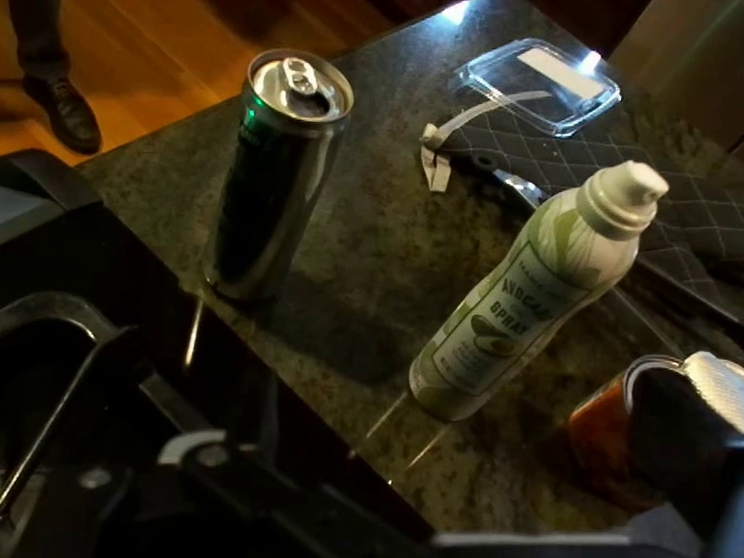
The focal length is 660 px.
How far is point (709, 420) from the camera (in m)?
0.131
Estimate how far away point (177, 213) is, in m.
0.465
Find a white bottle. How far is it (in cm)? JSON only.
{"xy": [512, 314], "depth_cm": 34.8}
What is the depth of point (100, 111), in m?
1.673
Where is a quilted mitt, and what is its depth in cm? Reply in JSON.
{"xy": [689, 207], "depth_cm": 62.4}
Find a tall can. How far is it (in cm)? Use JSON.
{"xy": [278, 178], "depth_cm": 34.4}
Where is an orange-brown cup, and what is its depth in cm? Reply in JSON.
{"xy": [600, 422], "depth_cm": 44.0}
